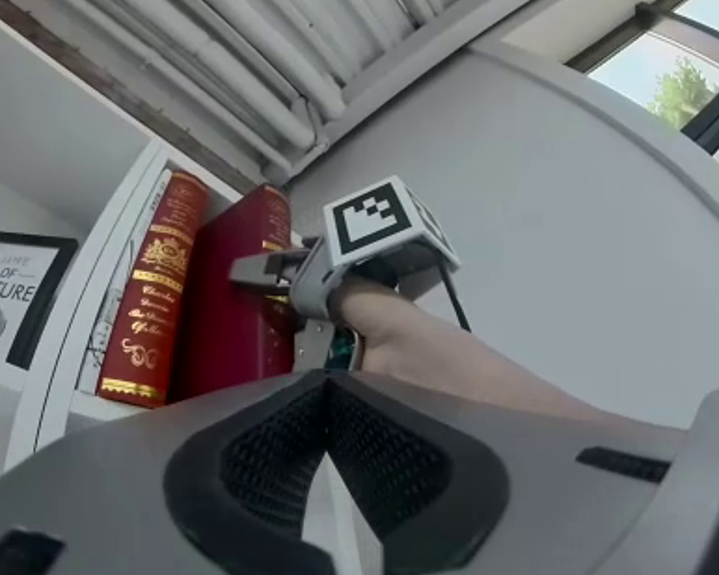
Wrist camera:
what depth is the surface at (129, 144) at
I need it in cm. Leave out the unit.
25.8
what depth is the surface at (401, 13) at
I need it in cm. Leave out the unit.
89.1
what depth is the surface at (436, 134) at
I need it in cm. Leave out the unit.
88.8
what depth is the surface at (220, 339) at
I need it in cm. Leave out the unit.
23.9
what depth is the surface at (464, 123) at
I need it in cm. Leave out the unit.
83.2
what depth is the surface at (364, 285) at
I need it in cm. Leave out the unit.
20.1
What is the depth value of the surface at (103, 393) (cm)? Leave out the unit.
14.4
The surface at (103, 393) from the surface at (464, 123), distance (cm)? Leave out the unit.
107.3
